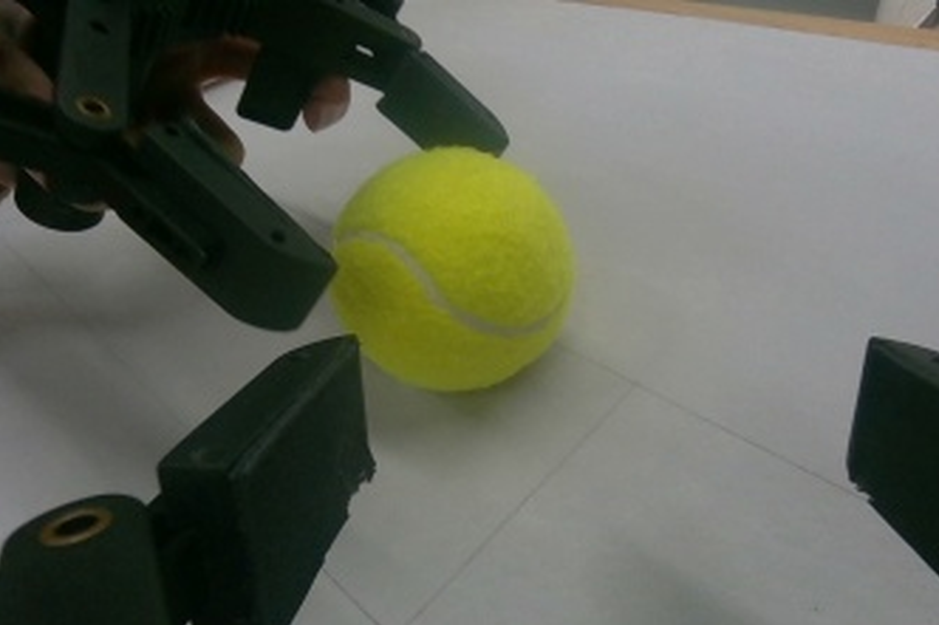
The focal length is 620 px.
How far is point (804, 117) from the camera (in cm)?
29.5
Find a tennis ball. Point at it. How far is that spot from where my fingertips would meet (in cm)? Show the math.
Where the fingertips would meet: at (599, 374), depth ≈ 11.2 cm
Tennis ball: at (453, 247), depth ≈ 14.2 cm
Forward = object depth - fingertip depth = 14.2 - 11.2 = 3.0 cm
Right of the fingertips ≈ -3.1 cm
Down from the fingertips ≈ -2.8 cm
Straight-line distance = √(forward² + right² + down²) = √(3.0² + (-3.1)² + (-2.8)²) = 5.1 cm
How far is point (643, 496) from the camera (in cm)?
15.3
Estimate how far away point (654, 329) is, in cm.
19.7
